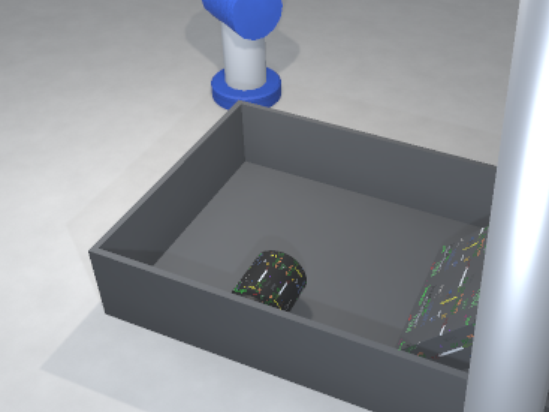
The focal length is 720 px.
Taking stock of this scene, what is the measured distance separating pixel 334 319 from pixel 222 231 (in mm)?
250

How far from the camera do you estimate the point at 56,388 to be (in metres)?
0.922

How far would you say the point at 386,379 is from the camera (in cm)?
82.4

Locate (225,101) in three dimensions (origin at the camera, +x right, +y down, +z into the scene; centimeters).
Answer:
(-9.3, -20.0, 139.5)

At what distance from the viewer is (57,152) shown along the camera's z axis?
51.75 inches

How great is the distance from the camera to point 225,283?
1048 mm

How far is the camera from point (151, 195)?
1024 mm

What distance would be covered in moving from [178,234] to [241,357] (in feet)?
0.881

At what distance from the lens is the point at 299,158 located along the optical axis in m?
1.213

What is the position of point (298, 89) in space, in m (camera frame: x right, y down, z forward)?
(0.049, -0.237, 1.467)

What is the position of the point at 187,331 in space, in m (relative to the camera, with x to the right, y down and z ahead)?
(-0.113, 0.164, 0.950)

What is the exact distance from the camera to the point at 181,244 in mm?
1114

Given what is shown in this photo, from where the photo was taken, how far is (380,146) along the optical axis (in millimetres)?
1121

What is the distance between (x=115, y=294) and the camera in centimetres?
97.2
